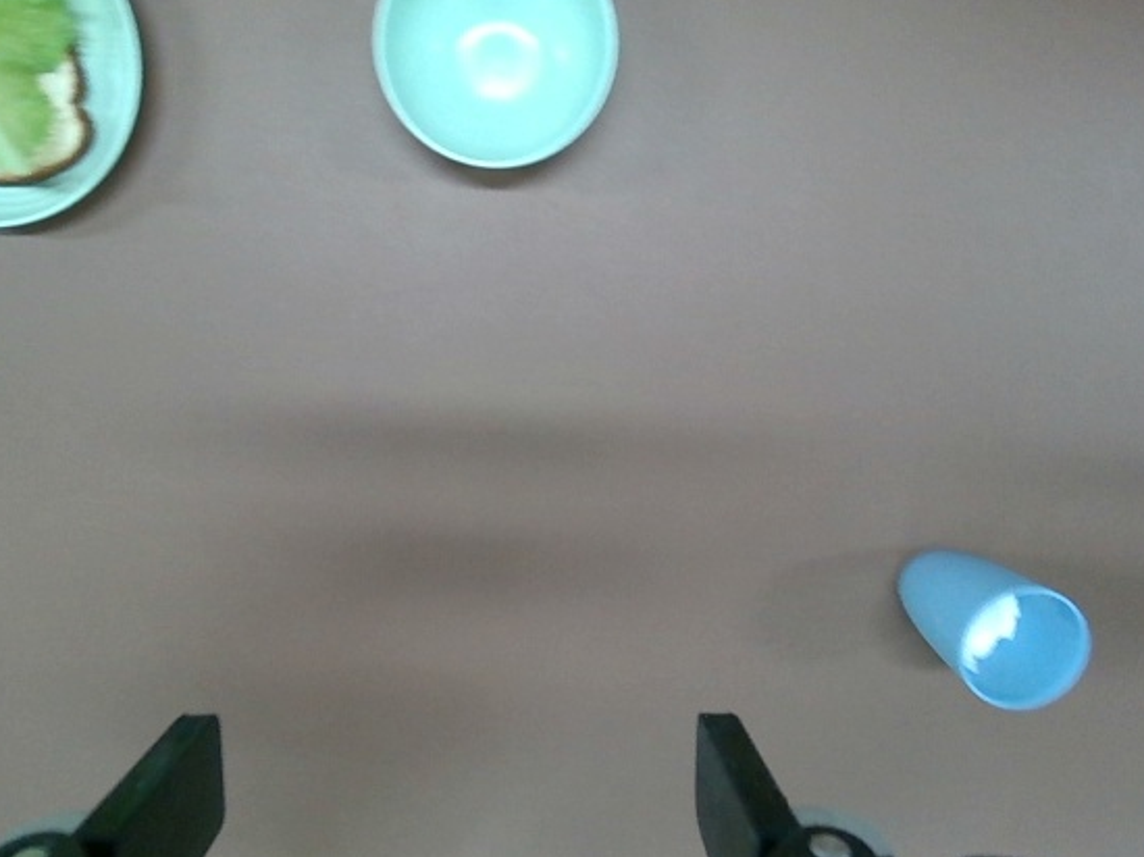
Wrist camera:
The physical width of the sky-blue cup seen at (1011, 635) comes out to 0.07 metres.
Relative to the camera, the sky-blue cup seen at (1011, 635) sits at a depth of 0.54 metres.
